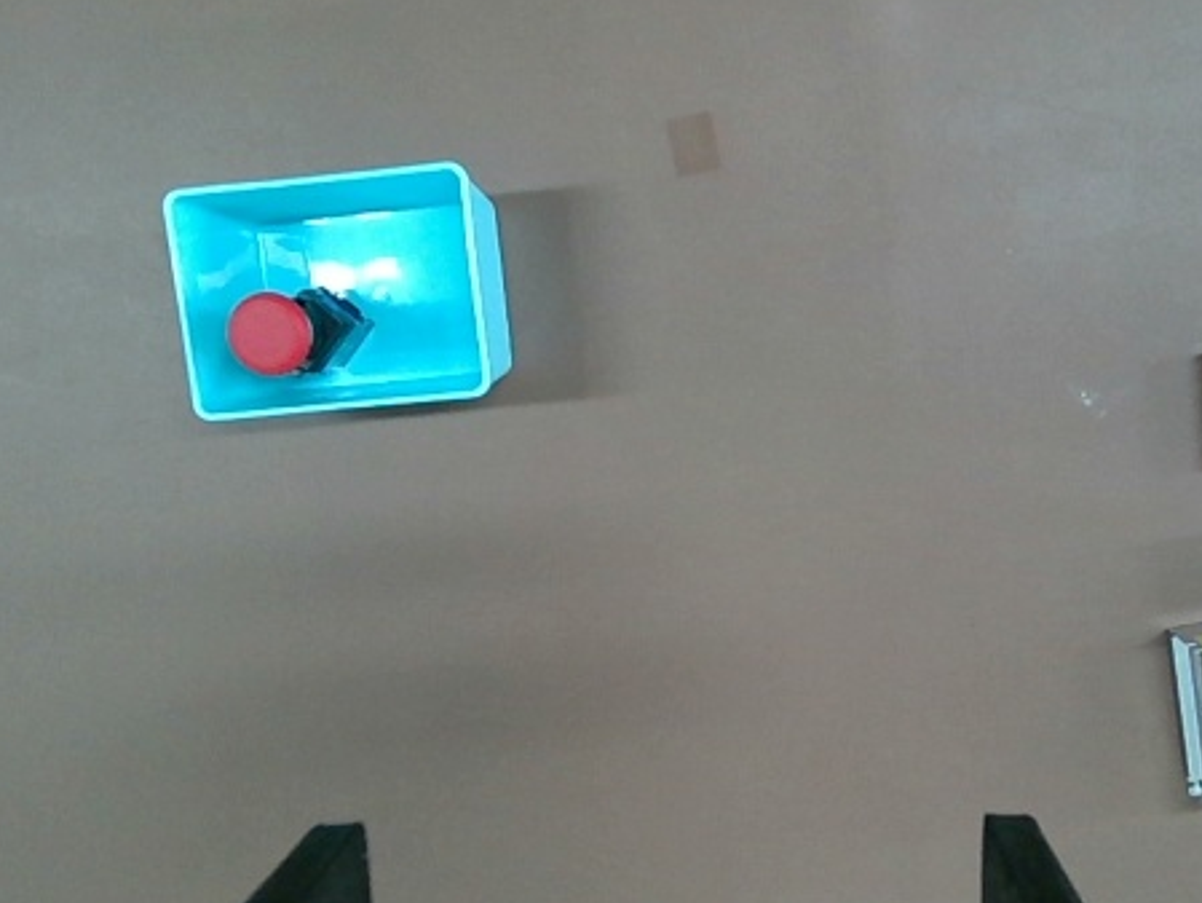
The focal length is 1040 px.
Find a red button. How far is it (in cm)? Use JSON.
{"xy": [271, 333], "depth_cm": 47.8}
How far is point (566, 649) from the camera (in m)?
0.571
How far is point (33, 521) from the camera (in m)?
0.569
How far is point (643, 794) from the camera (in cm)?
58.0
